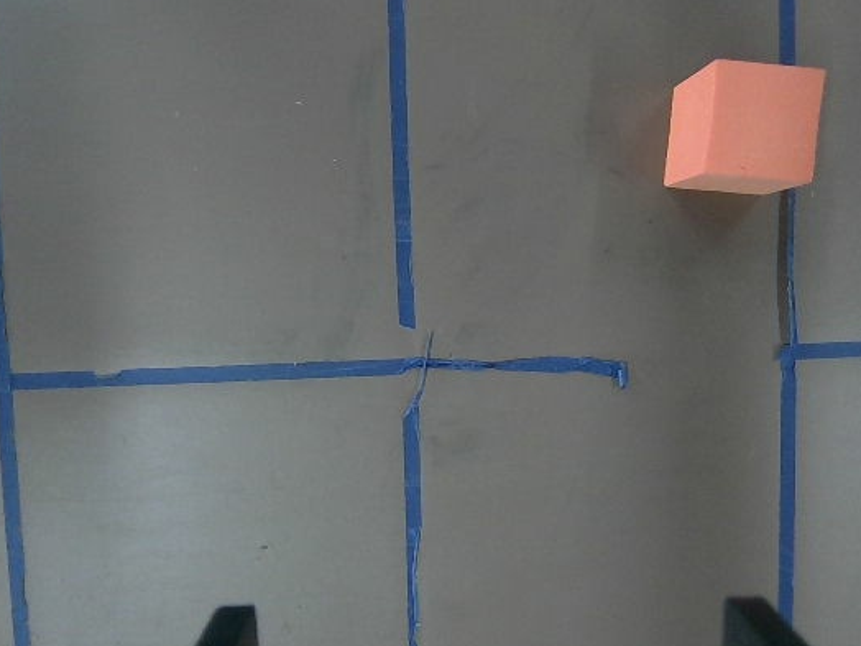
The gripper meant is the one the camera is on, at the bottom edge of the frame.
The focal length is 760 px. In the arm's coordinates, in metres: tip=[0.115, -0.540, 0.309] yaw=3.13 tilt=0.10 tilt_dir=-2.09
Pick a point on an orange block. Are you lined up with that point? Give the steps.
Orange block: at (745, 119)
Where the gripper would land: (428, 433)
Offset right in the image: about 0.165 m
Offset up in the image: about 0.169 m
Image right, in the arm's axes = (cos(yaw), sin(yaw)) = (cos(3.13), sin(3.13)) = (-1.000, 0.012)
Image up, in the arm's axes = (-sin(yaw), cos(yaw)) = (-0.012, -1.000)
Move = offset right * image right + offset up * image up = 0.165 * (-1.000, 0.012) + 0.169 * (-0.012, -1.000) = (-0.167, -0.167) m
New position = tip + move = (0.115, -0.540) + (-0.167, -0.167) = (-0.052, -0.707) m
Length of the move = sqrt((-0.167)^2 + (-0.167)^2) = 0.236 m
Lined up (within 0.02 m)? 0.236 >= 0.02, so no
